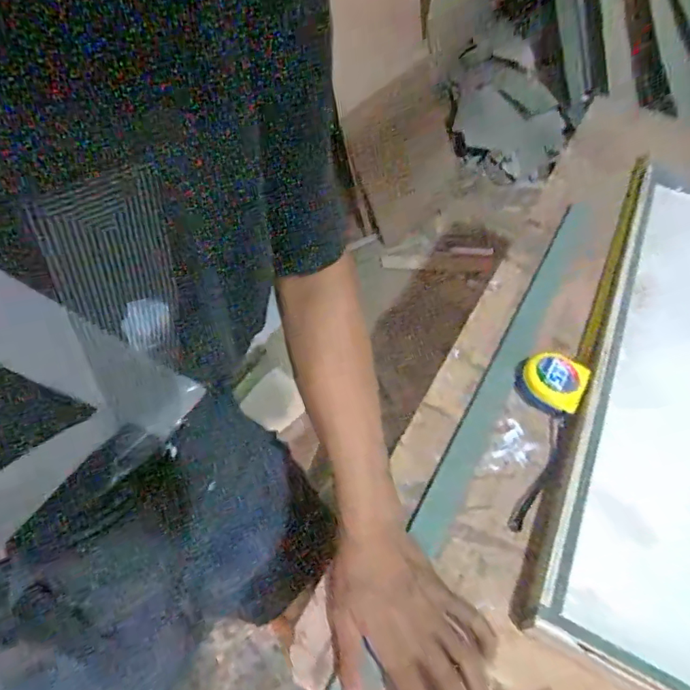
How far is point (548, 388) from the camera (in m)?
0.542
